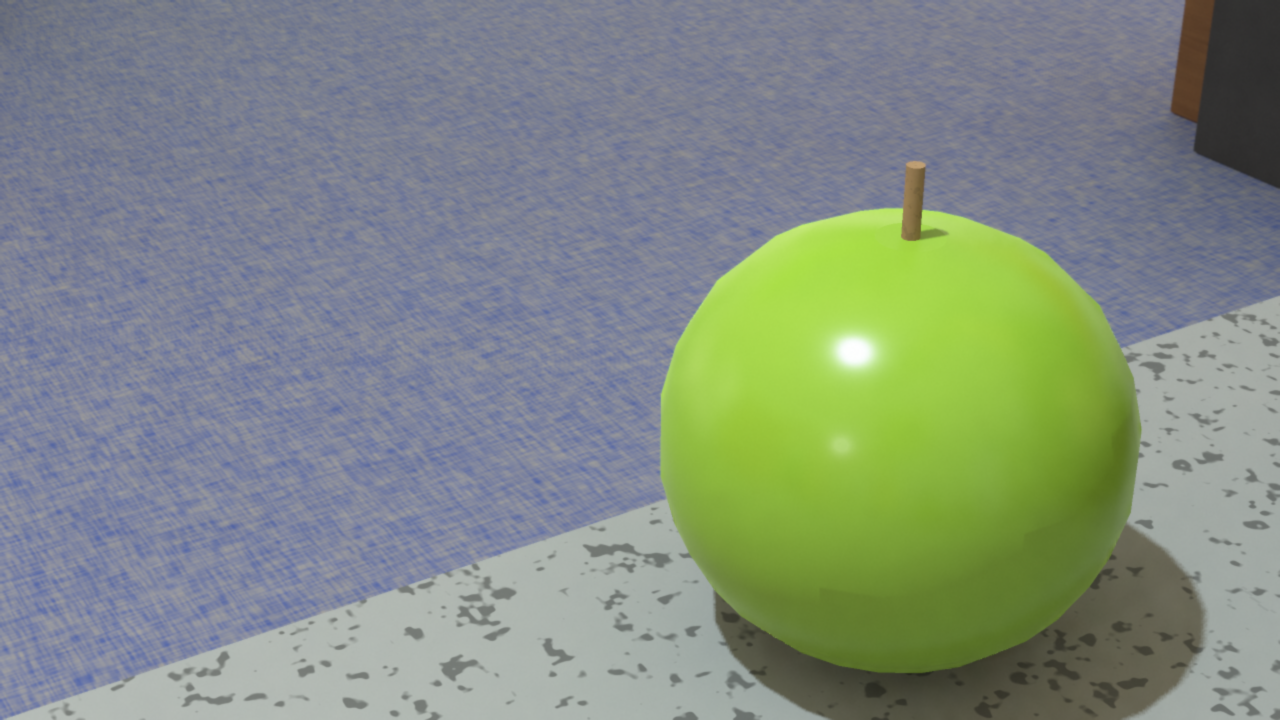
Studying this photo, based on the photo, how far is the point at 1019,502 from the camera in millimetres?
245

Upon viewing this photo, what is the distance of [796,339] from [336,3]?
274.1 cm

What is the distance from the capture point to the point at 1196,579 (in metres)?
0.297

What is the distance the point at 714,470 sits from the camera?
254mm

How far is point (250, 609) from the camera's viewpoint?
154.7 centimetres

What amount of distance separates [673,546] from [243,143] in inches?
85.91

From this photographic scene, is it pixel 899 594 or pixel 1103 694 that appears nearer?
pixel 899 594

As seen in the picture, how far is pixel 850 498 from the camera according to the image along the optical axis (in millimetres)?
244

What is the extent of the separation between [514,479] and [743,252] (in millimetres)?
520

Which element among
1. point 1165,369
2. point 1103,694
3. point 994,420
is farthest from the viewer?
point 1165,369

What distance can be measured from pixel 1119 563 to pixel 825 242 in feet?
0.254

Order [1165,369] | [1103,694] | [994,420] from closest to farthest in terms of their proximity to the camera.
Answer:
[994,420] → [1103,694] → [1165,369]

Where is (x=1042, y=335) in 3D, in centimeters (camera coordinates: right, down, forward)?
(5.0, -0.3, 25.0)

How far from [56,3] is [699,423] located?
2.824 meters

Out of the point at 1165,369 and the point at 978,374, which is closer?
the point at 978,374

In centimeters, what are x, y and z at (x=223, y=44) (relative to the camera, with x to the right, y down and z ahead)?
(-57.2, -43.3, 273.7)

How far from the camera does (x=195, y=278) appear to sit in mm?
2076

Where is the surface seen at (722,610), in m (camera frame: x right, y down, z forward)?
(0.012, 0.036, 0.290)

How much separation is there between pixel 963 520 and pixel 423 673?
81 millimetres

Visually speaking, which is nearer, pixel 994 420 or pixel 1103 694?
pixel 994 420

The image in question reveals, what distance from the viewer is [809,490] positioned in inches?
9.67

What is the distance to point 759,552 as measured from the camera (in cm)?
25.2

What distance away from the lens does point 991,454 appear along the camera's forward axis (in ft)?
0.797
